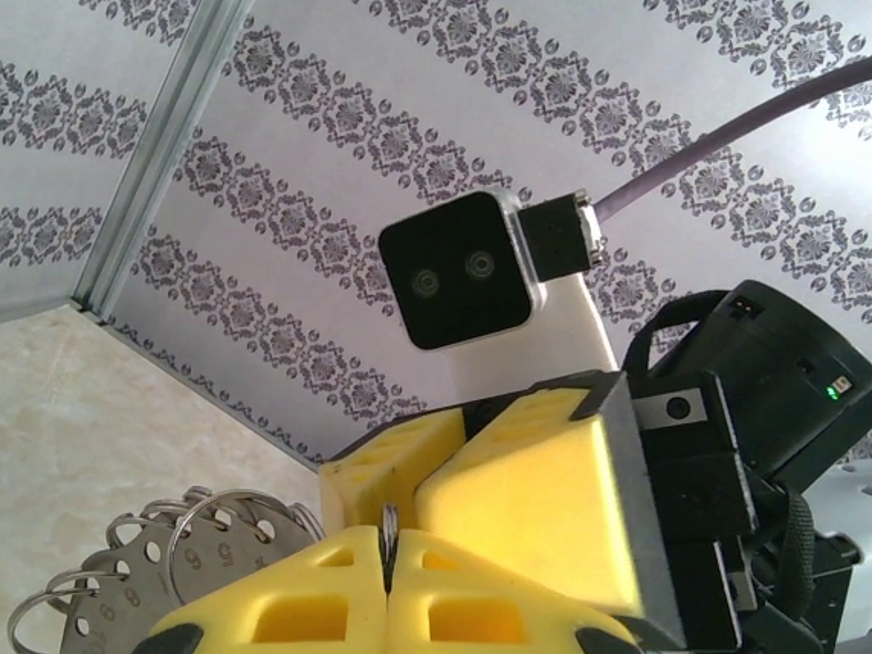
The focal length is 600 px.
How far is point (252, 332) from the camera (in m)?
0.743
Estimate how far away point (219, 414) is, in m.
0.657
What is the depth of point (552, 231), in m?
0.175
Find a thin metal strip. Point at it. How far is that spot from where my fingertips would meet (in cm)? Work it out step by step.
Where the fingertips would meet: at (388, 562), depth ~ 9.4 cm
Thin metal strip: at (174, 112), depth ~ 68.4 cm
Forward = object depth - fingertip depth = 68.4 - 9.4 = 59.0 cm
Right of the fingertips ~ -24.0 cm
Down from the fingertips ~ -29.8 cm
Total distance = sqrt(forward**2 + right**2 + down**2) = sqrt(59.0**2 + (-24.0)**2 + (-29.8)**2) = 70.3 cm
